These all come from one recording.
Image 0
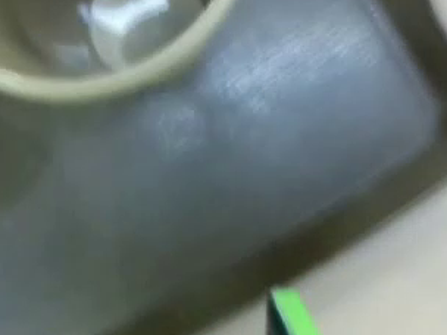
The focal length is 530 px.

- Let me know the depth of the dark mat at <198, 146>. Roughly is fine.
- 28 centimeters
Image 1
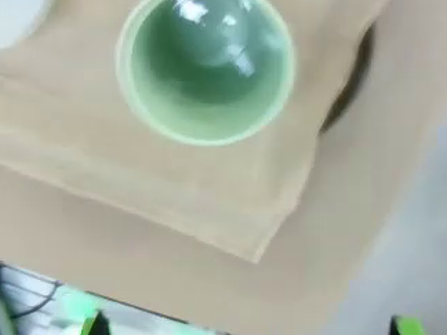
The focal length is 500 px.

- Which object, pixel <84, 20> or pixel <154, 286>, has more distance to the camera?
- pixel <154, 286>
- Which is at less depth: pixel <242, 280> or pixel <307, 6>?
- pixel <307, 6>
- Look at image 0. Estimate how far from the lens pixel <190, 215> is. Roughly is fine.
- 29 centimeters
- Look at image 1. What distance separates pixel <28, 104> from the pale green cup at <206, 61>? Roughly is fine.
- 16 centimeters
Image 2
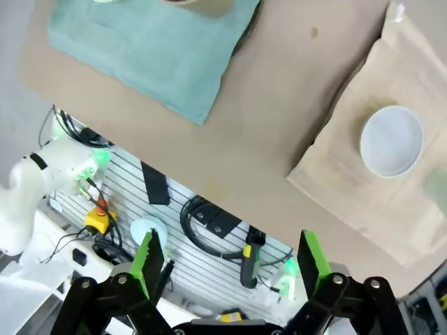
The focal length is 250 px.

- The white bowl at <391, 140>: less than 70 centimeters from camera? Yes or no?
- yes
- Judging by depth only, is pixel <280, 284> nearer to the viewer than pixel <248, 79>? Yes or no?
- no
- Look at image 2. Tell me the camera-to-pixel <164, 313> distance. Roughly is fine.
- 80 centimeters
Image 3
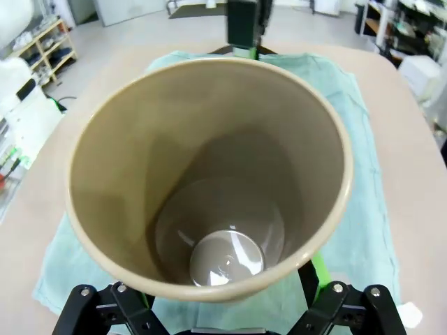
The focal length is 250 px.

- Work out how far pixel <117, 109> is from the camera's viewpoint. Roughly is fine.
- 10 centimeters
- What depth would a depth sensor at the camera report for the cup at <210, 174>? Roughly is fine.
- 15 centimeters
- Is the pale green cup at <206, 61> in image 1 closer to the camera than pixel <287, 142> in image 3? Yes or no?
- no
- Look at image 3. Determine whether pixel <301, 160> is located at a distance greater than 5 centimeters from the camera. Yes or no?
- yes
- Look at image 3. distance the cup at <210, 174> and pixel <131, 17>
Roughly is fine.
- 420 centimeters
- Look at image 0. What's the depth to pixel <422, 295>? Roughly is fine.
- 30 centimeters
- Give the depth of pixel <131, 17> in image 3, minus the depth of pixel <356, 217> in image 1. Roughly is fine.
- 277 centimeters
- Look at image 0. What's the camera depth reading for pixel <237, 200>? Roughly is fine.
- 29 centimeters
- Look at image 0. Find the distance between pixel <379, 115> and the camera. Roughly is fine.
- 28 centimeters
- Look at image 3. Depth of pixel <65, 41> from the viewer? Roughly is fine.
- 240 centimeters
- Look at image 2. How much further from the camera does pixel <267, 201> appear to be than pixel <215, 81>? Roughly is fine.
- 10 centimeters
